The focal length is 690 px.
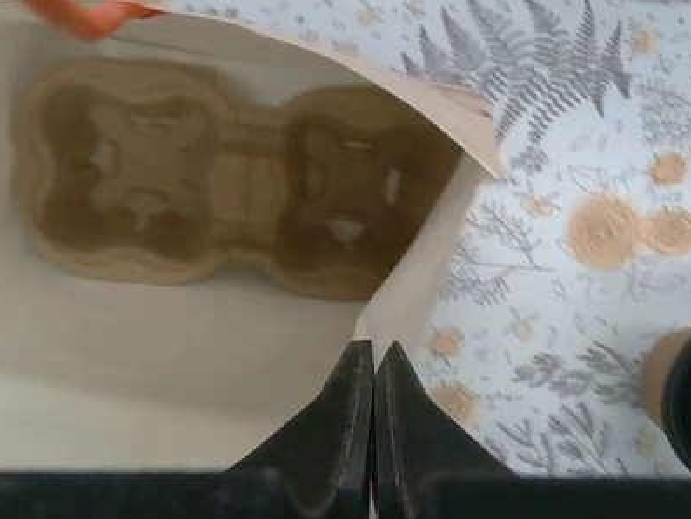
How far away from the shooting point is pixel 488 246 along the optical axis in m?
0.418

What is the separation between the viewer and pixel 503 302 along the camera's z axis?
1.360 ft

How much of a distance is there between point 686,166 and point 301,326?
0.957 ft

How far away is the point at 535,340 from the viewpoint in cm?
41.1

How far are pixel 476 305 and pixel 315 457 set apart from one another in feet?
1.123

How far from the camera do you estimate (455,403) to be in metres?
0.414

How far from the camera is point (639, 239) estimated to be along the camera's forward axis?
0.407 metres

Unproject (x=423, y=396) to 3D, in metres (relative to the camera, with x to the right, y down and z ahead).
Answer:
(0.013, 0.022, 0.109)

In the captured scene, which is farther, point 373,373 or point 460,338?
point 460,338

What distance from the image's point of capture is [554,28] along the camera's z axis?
422mm

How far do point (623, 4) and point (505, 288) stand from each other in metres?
0.192

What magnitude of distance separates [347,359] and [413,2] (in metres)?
0.356

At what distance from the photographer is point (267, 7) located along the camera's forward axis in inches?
17.48

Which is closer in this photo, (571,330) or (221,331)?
(221,331)

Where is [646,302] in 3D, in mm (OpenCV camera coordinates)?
(183, 26, 405)

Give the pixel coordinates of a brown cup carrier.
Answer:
(234, 185)

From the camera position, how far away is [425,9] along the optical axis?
0.432m

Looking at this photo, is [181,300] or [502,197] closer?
[181,300]
